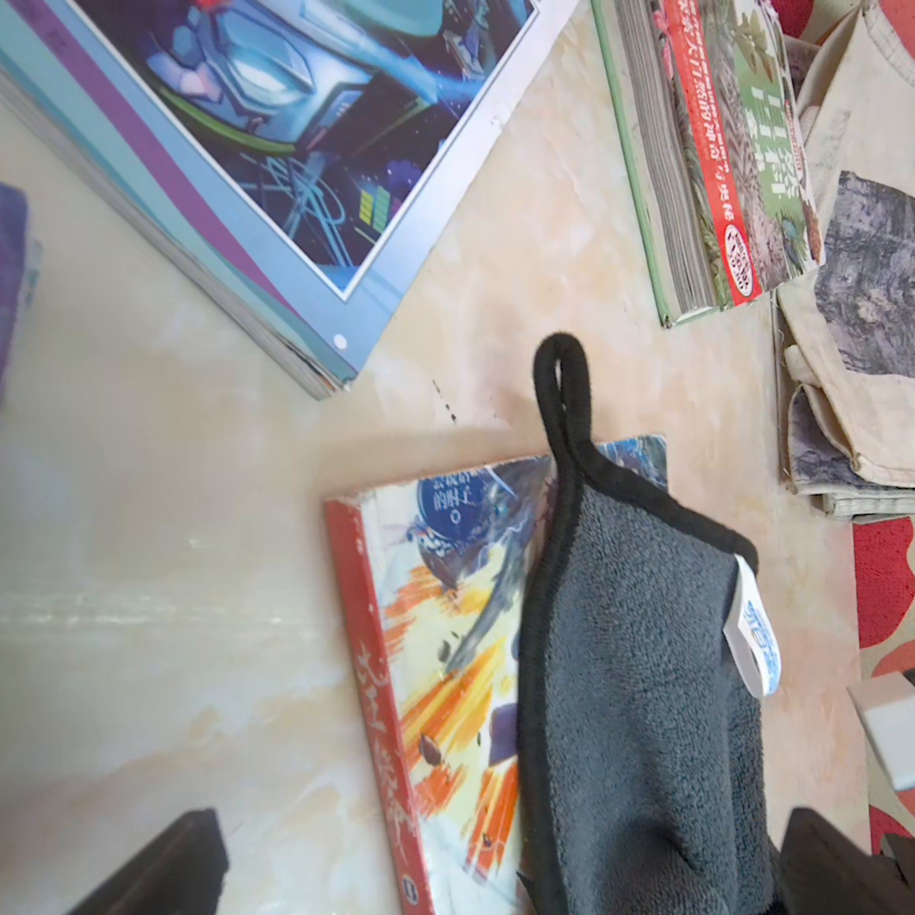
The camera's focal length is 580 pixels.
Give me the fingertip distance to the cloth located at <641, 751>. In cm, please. 11 cm
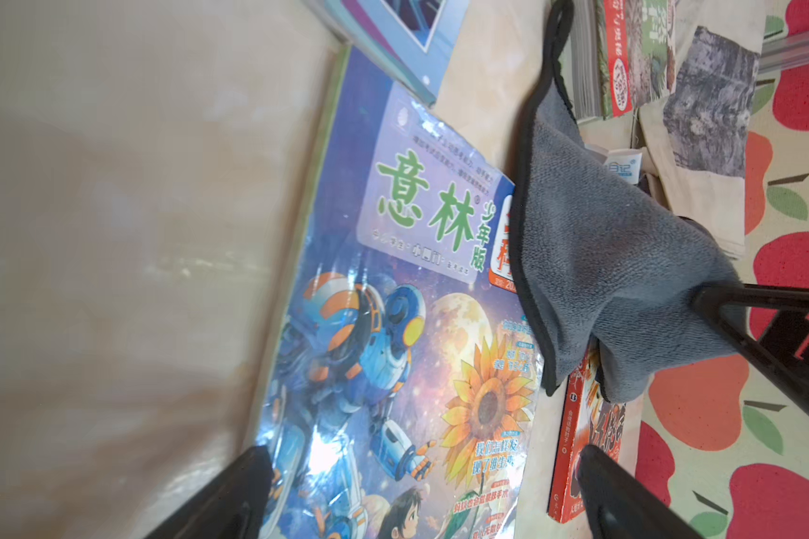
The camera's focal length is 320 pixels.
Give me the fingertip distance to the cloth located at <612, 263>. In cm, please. 17 cm
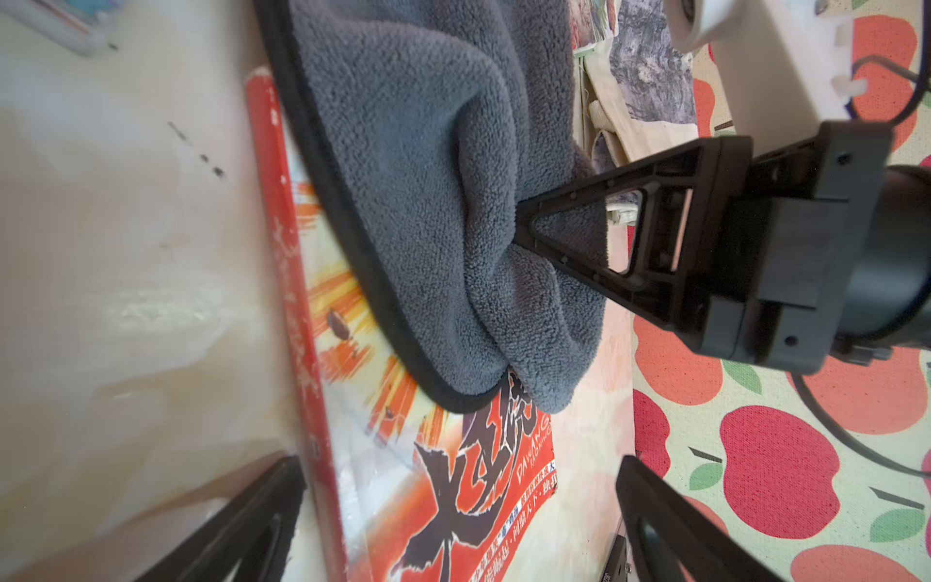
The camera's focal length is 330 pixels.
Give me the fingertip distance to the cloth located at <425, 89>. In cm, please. 11 cm
